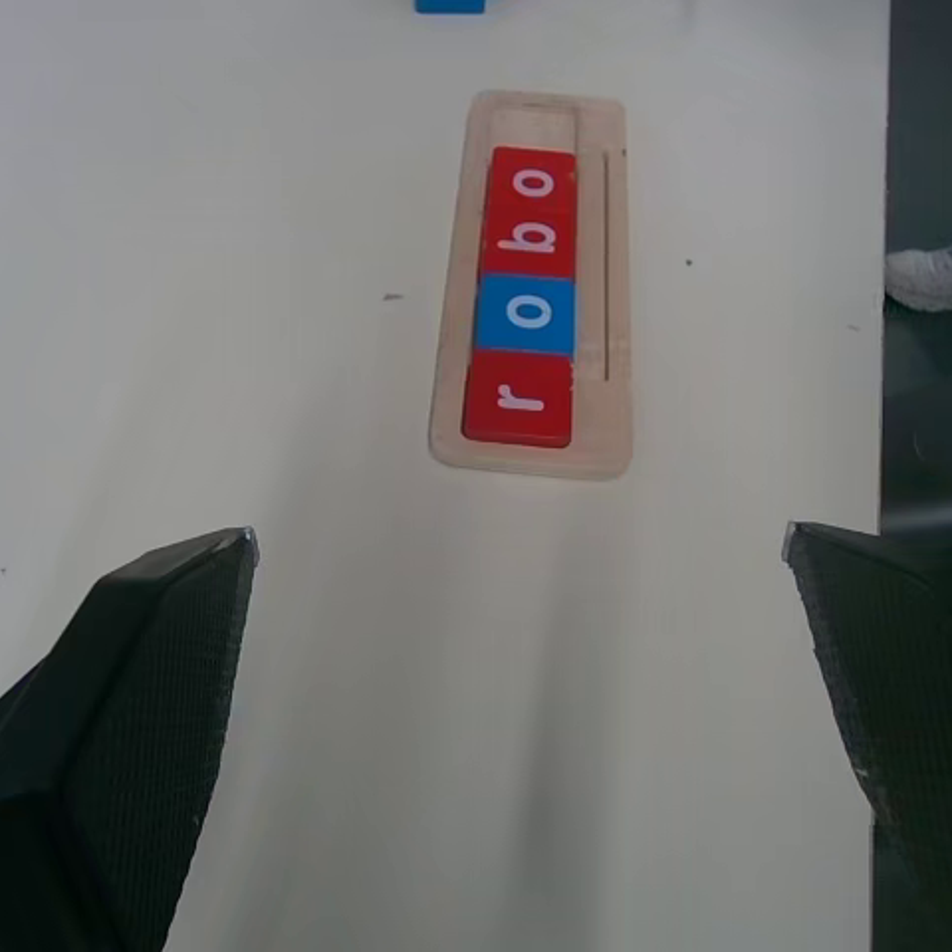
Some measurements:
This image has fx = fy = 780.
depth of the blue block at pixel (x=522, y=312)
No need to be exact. 26cm from the camera.
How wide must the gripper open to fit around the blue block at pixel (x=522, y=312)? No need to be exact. It's about 3cm across.
